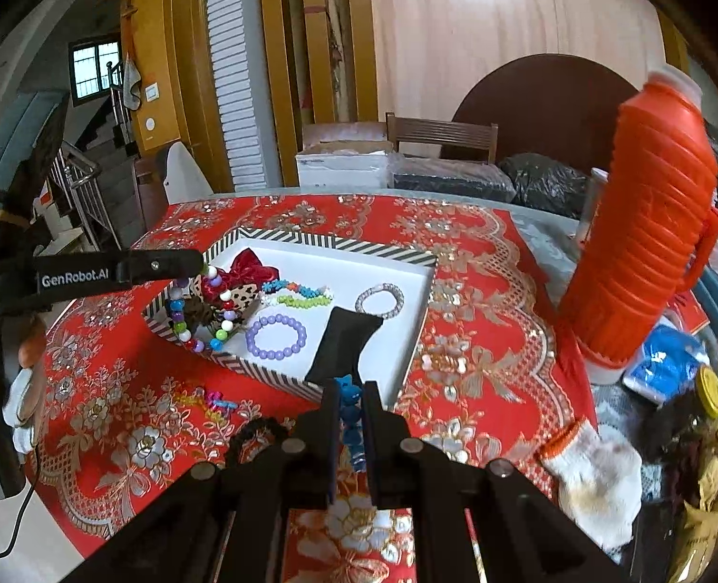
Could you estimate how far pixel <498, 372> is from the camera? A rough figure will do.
It's about 0.27 m away.
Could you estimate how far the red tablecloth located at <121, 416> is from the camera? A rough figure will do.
It's about 0.22 m away.
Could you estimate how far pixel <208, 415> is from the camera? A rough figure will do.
It's about 0.23 m away.
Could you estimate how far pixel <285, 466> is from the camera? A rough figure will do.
It's about 0.06 m away.
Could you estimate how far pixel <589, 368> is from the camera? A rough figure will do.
It's about 0.23 m away.
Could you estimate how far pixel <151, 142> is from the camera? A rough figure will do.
It's about 1.03 m away.
